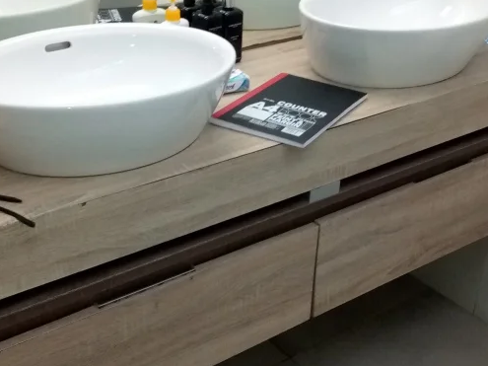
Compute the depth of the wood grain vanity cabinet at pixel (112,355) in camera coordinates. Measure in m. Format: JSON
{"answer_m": 1.883}
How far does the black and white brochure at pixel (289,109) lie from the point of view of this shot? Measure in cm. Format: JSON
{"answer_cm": 203.8}
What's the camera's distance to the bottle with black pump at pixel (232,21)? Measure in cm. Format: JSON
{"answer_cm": 217.2}
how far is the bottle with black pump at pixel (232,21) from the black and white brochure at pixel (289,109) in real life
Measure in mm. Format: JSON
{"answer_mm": 245}
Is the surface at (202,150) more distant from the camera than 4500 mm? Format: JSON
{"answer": false}
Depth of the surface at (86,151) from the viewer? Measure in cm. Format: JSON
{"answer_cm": 174.2}
